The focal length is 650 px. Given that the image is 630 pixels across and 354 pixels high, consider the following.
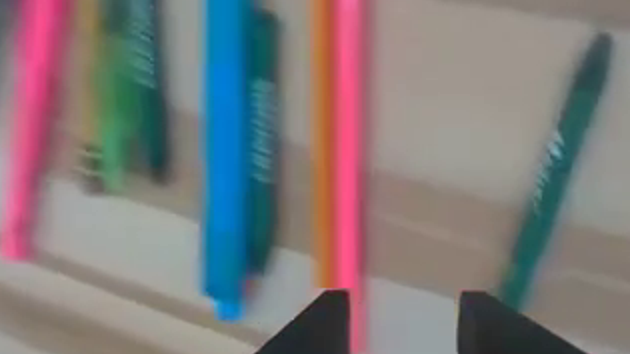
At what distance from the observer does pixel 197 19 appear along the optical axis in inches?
8.47

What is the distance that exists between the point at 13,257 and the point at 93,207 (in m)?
0.05

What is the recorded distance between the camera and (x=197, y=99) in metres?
0.22

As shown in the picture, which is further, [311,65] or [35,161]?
[35,161]

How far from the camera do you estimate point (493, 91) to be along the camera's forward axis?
0.18 metres

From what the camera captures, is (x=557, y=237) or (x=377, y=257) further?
(x=377, y=257)

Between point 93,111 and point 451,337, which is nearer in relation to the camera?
point 451,337

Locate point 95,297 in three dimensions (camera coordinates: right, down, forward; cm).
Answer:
(-9.1, 5.0, 27.1)

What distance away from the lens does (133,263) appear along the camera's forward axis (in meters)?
0.26

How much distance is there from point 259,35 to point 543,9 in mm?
83

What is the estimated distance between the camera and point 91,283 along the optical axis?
0.885ft

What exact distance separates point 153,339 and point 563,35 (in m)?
0.19

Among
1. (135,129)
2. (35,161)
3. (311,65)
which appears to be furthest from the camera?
(35,161)

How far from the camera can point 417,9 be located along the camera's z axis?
0.611 feet

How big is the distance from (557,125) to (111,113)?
0.485 feet

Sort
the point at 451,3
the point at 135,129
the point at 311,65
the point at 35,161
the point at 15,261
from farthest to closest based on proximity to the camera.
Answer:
the point at 15,261
the point at 35,161
the point at 135,129
the point at 311,65
the point at 451,3

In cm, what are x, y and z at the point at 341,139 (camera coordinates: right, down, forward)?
(0.8, -1.1, 20.0)

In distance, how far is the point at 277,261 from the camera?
0.23 metres

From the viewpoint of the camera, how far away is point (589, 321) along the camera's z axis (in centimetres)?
19.3

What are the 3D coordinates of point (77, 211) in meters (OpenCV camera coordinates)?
(-0.094, 0.014, 0.260)

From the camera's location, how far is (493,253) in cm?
19.8

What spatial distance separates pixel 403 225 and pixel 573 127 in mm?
60

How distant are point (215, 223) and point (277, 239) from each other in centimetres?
2.2
